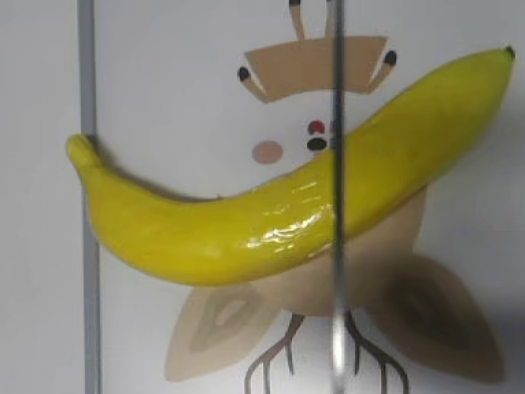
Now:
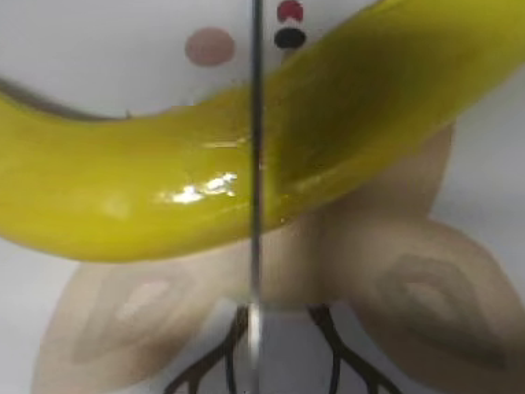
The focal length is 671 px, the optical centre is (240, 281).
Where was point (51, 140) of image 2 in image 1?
[175, 216]
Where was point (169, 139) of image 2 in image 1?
[242, 212]
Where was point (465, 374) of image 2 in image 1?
[443, 353]
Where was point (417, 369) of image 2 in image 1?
[411, 351]
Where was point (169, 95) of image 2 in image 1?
[245, 182]
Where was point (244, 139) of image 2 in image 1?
[285, 210]
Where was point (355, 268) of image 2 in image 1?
[367, 286]
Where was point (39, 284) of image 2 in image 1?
[167, 304]
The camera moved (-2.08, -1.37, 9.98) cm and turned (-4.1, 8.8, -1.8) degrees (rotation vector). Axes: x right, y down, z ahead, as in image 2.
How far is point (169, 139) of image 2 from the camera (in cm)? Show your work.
In image 1: (242, 212)
Lens distortion: small
With the camera's turn undone = (242, 212) rotated by (4.1, -8.8, 1.8) degrees = (141, 160)
Parallax in x = 141 − 169 = -28 px
Pixels from centre = 141 − 240 = -99 px
Depth = (focal length × move right − pixels from centre × move ahead) ÷ parallax = (671 × (-2.08) − (-99) × 9.98) ÷ (-28) = (-1395.68 − (-988.02)) ÷ (-28) = -407.66 ÷ (-28) = 14.6 cm
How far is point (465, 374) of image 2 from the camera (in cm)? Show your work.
In image 1: (443, 353)
Lens distortion: small
With the camera's turn undone = (443, 353) rotated by (4.1, -8.8, 1.8) degrees = (332, 308)
Parallax in x = 332 − 465 = -133 px
Pixels from centre = 332 − 240 = 92 px
Depth = (focal length × move right − pixels from centre × move ahead) ÷ parallax = (671 × (-2.08) − 92 × 9.98) ÷ (-133) = (-1395.68 − 918.16) ÷ (-133) = -2313.84 ÷ (-133) = 17.4 cm
